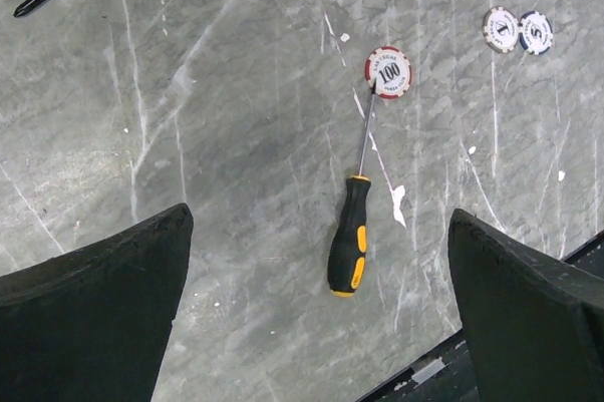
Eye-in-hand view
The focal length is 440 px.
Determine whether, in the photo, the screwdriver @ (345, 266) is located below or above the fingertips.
below
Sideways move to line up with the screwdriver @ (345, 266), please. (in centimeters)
right: 1.1 cm
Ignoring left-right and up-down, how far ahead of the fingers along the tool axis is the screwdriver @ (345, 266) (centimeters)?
5.2 cm
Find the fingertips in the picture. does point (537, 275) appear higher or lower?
lower
